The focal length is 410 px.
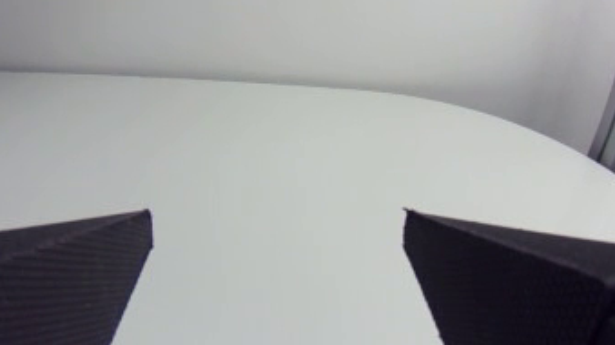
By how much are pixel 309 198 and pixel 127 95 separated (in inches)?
16.21

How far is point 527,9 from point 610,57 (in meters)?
0.270

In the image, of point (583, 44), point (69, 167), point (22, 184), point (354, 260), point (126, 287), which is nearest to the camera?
point (126, 287)

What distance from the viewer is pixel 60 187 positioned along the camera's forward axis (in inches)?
17.79

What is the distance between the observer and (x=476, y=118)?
691mm

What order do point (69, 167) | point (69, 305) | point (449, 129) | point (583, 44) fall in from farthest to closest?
point (583, 44) → point (449, 129) → point (69, 167) → point (69, 305)

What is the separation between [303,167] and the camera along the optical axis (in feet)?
1.754

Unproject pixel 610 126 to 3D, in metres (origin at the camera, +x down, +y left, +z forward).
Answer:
(-0.058, -0.523, 0.570)

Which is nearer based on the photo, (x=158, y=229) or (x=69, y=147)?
(x=158, y=229)

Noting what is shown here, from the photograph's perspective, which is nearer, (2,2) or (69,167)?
(69,167)

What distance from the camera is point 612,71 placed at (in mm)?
744

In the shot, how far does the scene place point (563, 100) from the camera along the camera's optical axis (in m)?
0.792

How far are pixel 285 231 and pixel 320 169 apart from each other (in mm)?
125

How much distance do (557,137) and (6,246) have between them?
1.018m

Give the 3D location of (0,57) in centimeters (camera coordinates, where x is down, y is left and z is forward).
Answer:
(-24.4, 71.3, 74.0)

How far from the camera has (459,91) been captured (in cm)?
78.4

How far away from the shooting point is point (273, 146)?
576 millimetres

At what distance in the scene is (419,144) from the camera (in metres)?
0.604

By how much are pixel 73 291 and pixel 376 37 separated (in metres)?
0.729

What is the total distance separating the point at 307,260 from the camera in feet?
1.318

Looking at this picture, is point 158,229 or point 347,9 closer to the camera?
point 158,229

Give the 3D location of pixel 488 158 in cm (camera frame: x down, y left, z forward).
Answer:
(-1.4, -27.2, 58.0)

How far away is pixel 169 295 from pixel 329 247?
6.47 inches
